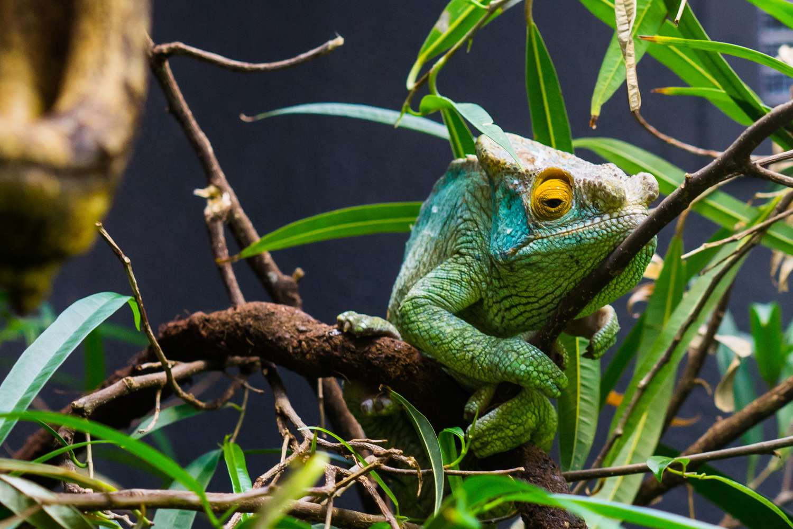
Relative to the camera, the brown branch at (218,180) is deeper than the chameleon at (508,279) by 13.7 cm.
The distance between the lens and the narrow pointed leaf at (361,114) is 49.0 cm.
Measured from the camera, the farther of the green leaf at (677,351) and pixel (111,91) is the green leaf at (677,351).
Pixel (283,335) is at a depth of 41.7 cm.
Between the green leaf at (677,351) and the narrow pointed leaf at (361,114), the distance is 19.0 cm.
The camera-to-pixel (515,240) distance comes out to 38.1 cm.
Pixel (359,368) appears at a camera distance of 39.7 cm.
